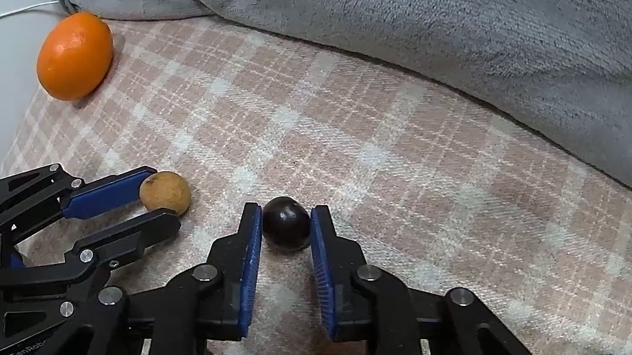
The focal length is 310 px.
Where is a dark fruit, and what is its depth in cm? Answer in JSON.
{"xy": [286, 222], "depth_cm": 12.1}
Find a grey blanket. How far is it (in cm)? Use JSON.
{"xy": [499, 7], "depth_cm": 8.8}
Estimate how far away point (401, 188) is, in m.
0.126
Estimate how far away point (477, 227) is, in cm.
10.8
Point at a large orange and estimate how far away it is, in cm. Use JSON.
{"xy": [75, 57], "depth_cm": 18.9}
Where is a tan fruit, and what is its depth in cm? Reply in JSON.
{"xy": [164, 189], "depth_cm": 14.1}
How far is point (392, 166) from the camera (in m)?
0.131
